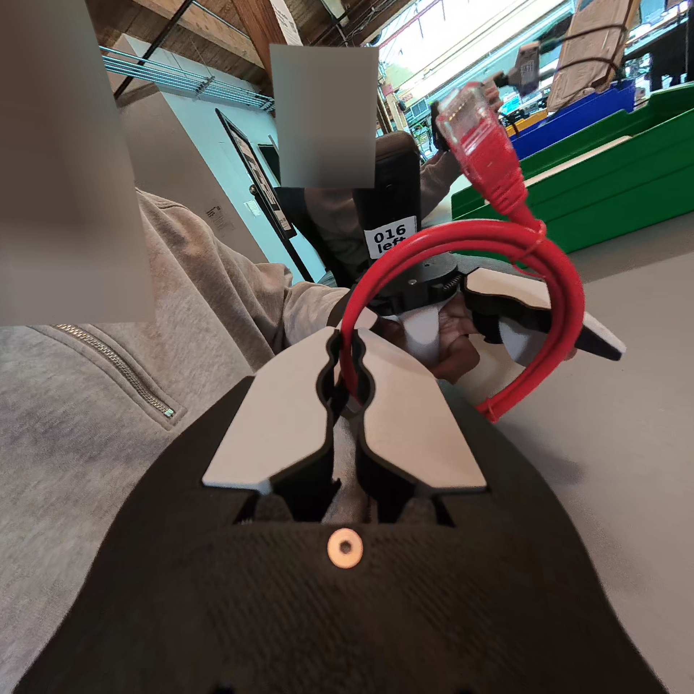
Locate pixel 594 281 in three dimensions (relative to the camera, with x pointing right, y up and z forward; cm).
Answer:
(25.6, 6.8, 30.1)

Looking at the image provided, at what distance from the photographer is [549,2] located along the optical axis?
4.150 meters

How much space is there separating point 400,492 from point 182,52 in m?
5.718

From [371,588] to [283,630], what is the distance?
0.045ft

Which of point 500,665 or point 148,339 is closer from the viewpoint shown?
point 500,665

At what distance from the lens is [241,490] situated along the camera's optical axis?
6.4cm

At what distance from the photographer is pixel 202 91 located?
3.692m

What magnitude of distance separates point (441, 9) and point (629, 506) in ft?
23.133

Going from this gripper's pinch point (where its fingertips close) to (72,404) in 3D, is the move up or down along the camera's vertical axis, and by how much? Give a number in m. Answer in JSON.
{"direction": "down", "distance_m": 0.043}

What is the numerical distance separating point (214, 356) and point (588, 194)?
433 mm

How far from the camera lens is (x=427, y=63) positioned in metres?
4.941

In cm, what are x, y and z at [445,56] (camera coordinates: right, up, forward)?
(163.0, 482.5, 483.8)

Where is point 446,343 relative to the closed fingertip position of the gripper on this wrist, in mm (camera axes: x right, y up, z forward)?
(79, -4, 83)

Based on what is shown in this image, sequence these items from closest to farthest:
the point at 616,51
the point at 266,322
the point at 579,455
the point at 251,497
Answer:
the point at 251,497 < the point at 579,455 < the point at 266,322 < the point at 616,51

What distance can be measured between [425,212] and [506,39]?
6.199 meters

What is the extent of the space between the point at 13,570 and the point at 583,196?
535mm

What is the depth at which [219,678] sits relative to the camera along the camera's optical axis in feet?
0.123

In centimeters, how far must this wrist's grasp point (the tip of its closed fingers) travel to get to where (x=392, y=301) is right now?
6.8

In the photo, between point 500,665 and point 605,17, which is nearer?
point 500,665

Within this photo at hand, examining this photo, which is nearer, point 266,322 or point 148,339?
point 148,339

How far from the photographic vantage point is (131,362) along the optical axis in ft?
0.725

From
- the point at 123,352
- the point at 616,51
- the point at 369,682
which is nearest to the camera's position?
the point at 369,682

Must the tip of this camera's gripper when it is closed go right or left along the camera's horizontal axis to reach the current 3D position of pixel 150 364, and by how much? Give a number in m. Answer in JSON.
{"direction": "left", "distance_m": 0.160}

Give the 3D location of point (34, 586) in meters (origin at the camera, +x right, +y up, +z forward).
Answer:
(-0.149, -0.114, 0.139)

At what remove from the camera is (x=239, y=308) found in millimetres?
338

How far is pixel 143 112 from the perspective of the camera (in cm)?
349.8

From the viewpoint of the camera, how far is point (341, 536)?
0.053 metres
